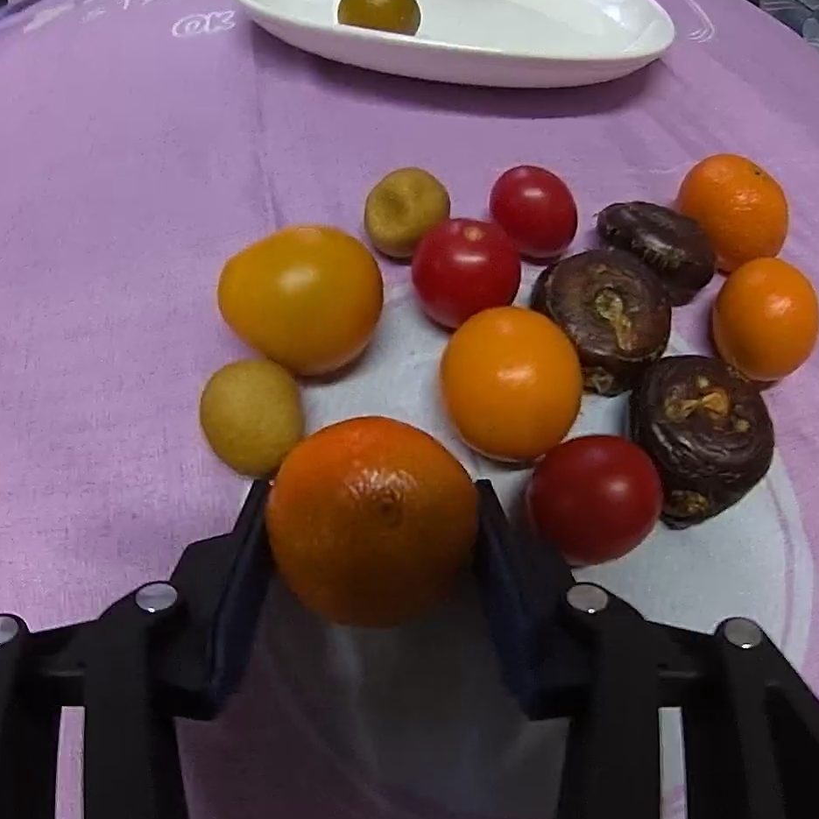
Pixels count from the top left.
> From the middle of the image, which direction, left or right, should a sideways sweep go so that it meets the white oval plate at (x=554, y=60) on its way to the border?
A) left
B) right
B
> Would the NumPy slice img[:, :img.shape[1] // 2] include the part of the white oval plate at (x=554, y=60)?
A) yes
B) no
B
